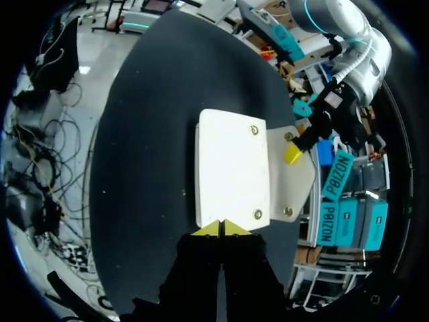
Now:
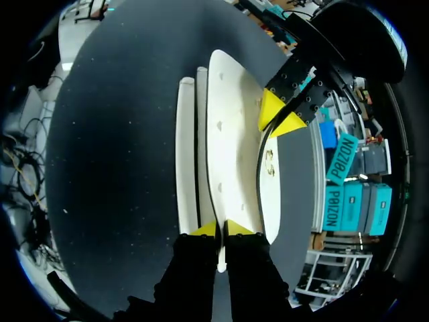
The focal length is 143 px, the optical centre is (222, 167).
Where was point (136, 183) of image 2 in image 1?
[148, 181]
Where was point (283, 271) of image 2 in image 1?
hidden
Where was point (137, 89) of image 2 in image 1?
[150, 126]
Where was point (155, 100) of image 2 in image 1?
[161, 134]
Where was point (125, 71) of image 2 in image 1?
[143, 113]
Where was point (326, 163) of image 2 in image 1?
[322, 180]
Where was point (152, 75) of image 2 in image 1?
[160, 116]
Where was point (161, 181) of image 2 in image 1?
[163, 181]
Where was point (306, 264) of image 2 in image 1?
[305, 280]
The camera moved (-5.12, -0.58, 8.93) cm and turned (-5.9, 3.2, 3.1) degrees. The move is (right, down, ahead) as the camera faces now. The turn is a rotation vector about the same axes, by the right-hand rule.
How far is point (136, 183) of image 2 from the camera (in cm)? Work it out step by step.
Same point in image 1: (148, 181)
Lens distortion: too large to triangulate
Depth ~ 10.4 cm
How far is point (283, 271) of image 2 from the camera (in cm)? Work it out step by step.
Same point in image 1: hidden, so can't triangulate
Depth ~ 29.4 cm
